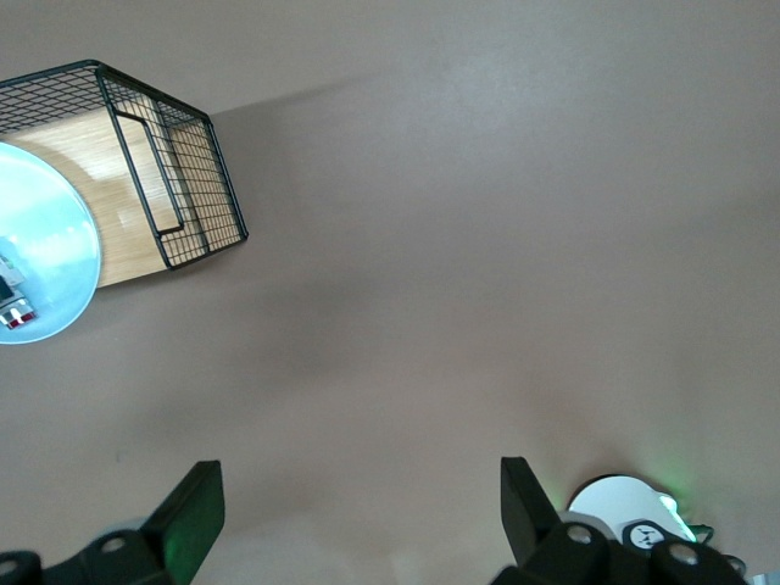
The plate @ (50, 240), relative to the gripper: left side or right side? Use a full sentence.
From the hand's current position, the plate is to the left.
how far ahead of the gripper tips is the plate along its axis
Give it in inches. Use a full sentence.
Projected onto the approach axis, the distance from the fingertips to the plate comes to 11.4 in.
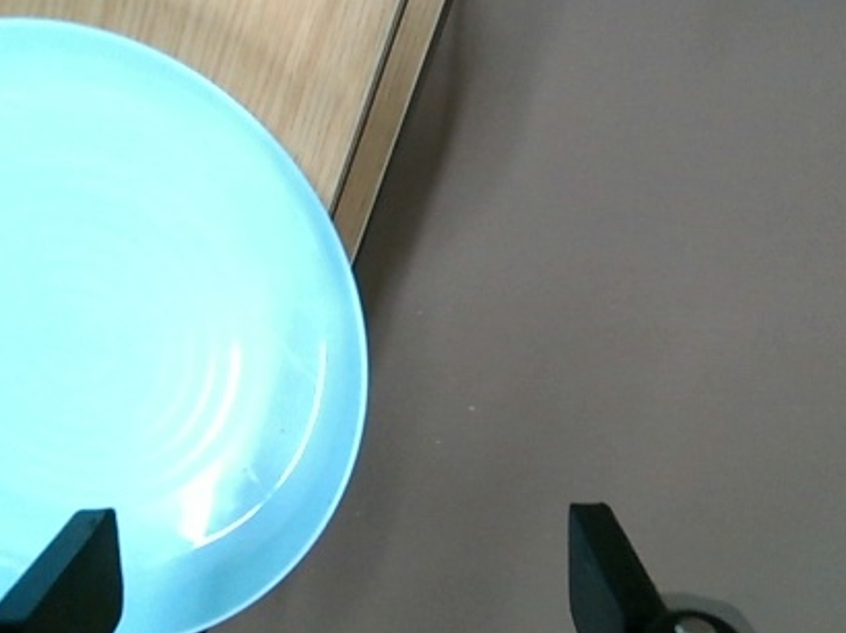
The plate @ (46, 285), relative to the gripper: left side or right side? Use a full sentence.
From the hand's current position, the plate is to the left.
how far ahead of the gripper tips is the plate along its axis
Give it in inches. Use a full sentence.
Projected onto the approach axis, the distance from the fingertips to the plate comes to 2.7 in.
